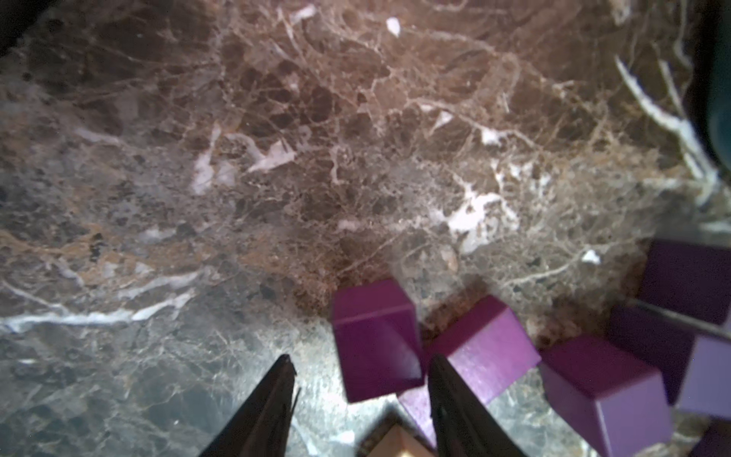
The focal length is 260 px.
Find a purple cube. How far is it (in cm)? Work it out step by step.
Position in the image: (374, 313)
Edge pixels: (337, 347), (418, 331)
Span in the image = √((418 - 337)² + (347 - 331)²) = 83 px
Actual span ≈ 2.8 cm
Depth = focal length · actual span / span in the image = 260 · 2.8 / 83 = 8.8 cm
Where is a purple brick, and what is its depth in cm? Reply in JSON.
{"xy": [486, 345], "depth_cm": 10.6}
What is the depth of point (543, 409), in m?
0.13
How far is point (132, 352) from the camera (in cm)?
10.8
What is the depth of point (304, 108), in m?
0.11
